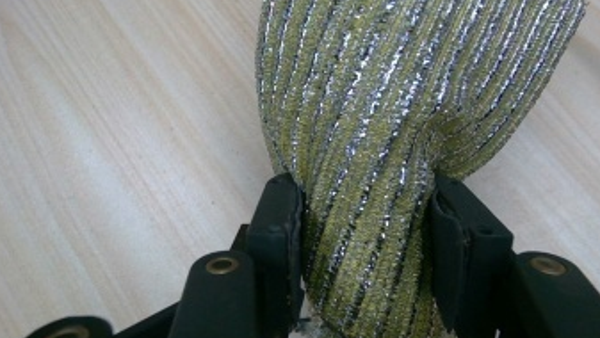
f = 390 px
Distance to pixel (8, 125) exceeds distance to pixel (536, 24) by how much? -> around 8.5 centimeters
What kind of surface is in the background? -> It's a light surface with a wood-grain look.
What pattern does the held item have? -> It has shiny silver stripes running along a yellowish woven fabric.
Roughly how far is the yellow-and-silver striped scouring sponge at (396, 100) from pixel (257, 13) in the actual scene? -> around 11.0 centimeters
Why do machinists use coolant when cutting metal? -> It carries away heat and reduces friction, so the cutting tool lasts longer.
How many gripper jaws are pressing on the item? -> Two jaws are pressing on it, one from each side.
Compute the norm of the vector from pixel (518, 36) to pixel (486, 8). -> around 1.1 centimeters
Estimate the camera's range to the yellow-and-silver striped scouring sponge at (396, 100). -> around 8.1 centimeters
